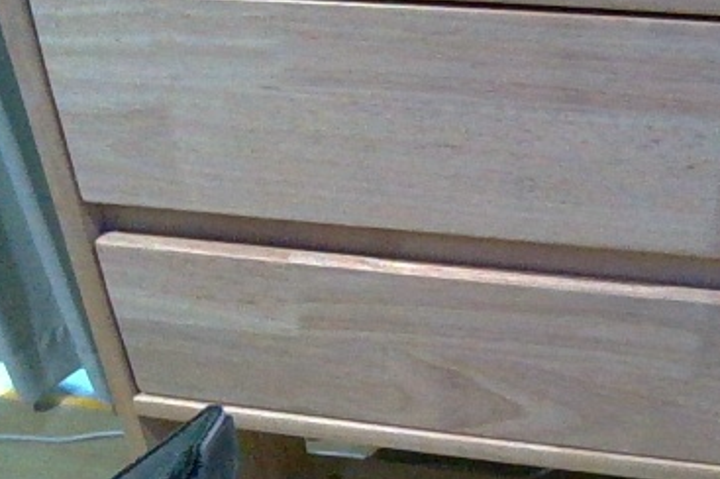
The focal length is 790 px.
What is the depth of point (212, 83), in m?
0.429
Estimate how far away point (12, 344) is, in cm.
111.2
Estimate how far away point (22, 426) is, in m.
1.168
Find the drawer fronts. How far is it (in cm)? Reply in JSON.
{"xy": [534, 130], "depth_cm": 41.4}
